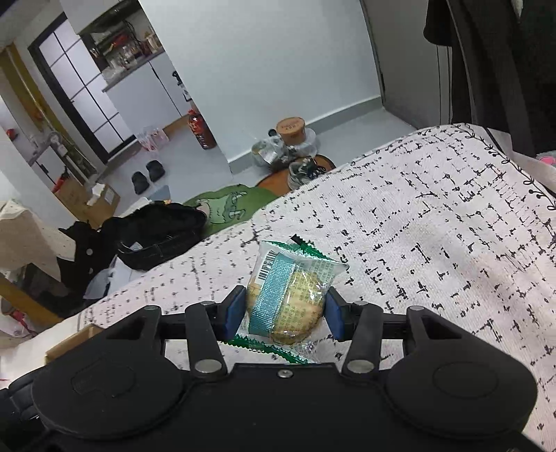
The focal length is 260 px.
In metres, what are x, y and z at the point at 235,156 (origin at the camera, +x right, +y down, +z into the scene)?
(-0.256, -0.379, 1.304)

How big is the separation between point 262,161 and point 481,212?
0.987m

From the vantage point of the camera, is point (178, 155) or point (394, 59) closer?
point (394, 59)

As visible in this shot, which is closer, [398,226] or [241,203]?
[398,226]

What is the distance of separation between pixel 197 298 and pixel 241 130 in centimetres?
107.9

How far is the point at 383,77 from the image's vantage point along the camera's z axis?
112.3 centimetres

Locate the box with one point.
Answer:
(70, 339)

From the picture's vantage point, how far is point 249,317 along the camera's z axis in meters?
0.126

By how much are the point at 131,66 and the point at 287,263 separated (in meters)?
2.453

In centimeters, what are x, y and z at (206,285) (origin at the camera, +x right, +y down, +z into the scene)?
(-10.2, 7.3, 32.0)

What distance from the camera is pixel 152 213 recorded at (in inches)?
38.60

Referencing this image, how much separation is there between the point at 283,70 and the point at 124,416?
127.4 cm

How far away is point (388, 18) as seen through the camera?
0.779 metres

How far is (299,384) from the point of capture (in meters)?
0.051

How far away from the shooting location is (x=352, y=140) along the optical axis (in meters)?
1.188

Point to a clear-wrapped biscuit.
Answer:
(290,296)

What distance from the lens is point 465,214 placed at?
0.235m

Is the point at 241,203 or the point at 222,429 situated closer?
the point at 222,429

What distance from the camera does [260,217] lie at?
349 millimetres
